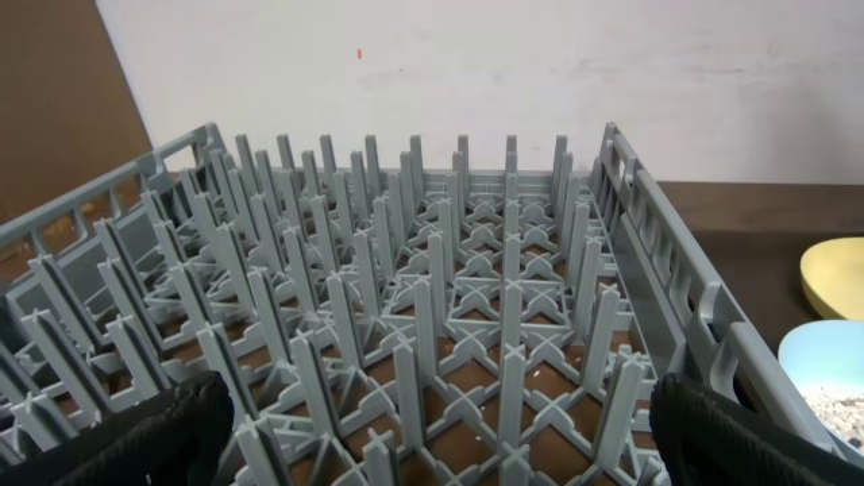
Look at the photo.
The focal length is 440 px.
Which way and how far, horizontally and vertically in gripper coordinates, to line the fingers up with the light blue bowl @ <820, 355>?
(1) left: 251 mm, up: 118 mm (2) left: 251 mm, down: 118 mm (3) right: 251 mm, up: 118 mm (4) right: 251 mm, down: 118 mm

4

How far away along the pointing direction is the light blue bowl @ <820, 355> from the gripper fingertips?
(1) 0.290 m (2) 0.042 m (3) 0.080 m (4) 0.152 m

4

